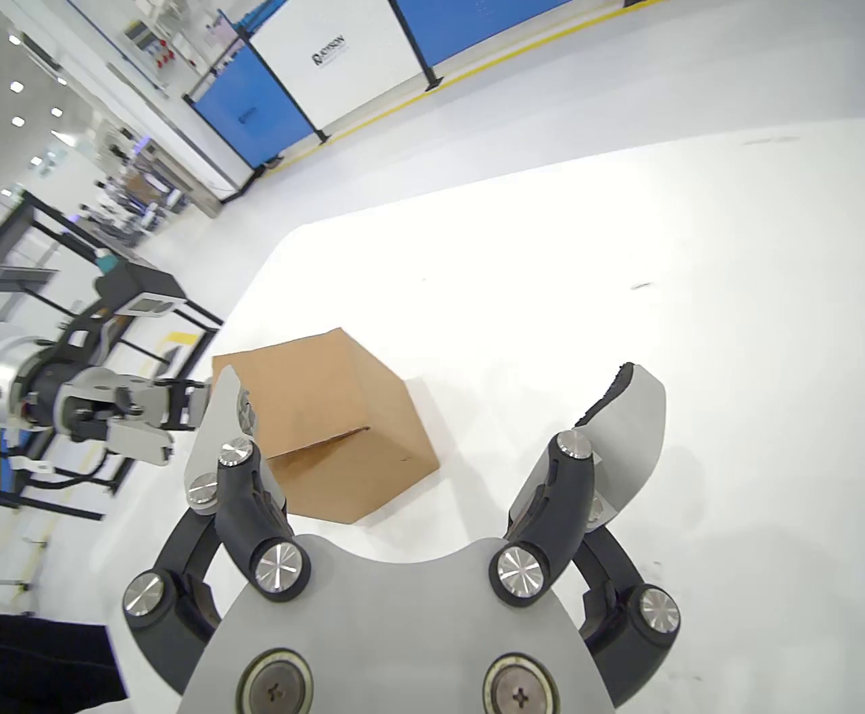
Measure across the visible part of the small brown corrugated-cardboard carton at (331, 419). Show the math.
True span ≈ 12.2 cm
Edge pixels: (289, 342), (379, 507)
Span in the image = sqrt((379 - 289)^2 + (507 - 342)^2) = 188 px
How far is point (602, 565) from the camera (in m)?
0.074
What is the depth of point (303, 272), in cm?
47.9
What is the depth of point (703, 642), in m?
0.113
